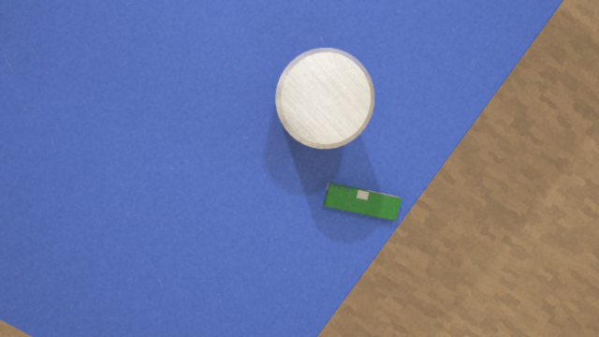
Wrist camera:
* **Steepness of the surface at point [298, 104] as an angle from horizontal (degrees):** 0
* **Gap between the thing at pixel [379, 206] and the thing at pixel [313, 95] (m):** 0.048
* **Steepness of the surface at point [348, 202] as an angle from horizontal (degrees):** 0
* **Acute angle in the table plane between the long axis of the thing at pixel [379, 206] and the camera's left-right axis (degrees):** 13
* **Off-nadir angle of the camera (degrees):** 10
